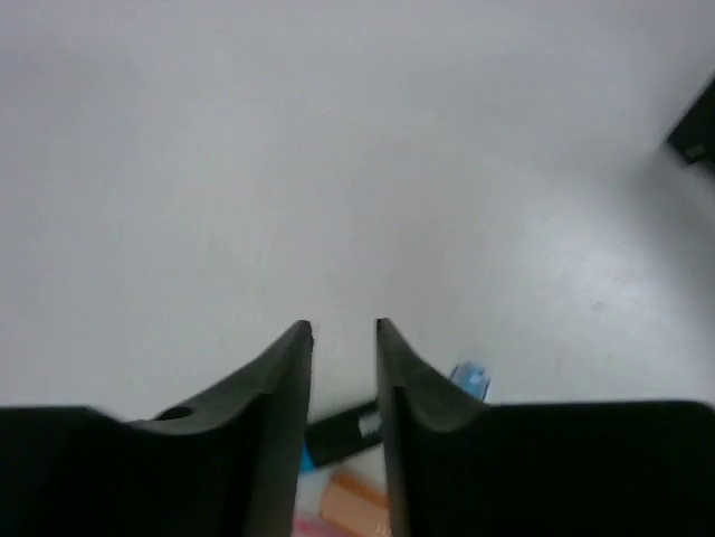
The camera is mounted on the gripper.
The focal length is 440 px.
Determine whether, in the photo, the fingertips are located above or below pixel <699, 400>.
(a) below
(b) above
b

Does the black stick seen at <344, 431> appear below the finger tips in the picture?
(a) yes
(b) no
a

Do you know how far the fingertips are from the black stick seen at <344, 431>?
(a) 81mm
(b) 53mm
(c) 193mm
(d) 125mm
d

